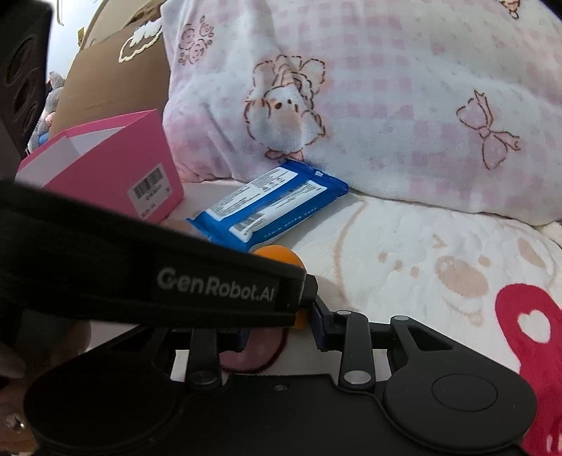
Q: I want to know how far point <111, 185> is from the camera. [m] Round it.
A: 0.19 m
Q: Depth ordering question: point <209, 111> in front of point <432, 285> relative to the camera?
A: no
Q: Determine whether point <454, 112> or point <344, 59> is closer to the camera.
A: point <454, 112>
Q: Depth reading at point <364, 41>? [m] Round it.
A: 0.20 m
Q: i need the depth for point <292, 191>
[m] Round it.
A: 0.23 m
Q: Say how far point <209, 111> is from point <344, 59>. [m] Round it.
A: 0.16 m
